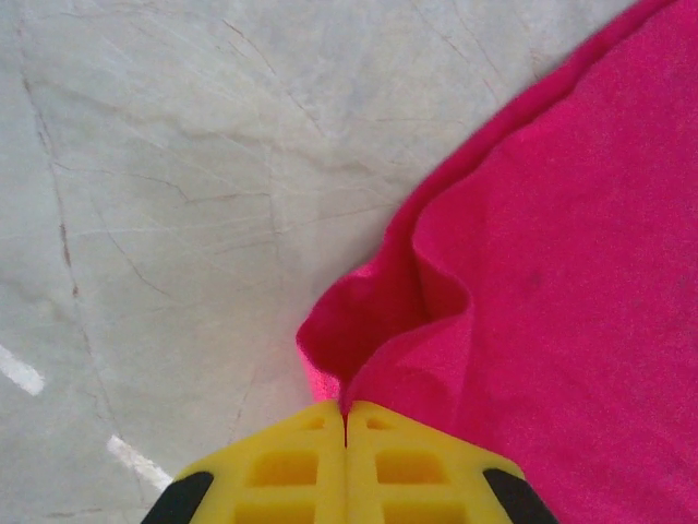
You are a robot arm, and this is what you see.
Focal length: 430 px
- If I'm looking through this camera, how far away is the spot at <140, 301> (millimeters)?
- 106 mm
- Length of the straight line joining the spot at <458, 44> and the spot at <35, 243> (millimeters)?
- 119 mm
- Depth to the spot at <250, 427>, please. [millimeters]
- 120 mm
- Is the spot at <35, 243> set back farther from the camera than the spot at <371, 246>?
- no
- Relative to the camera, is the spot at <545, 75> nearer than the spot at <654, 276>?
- yes
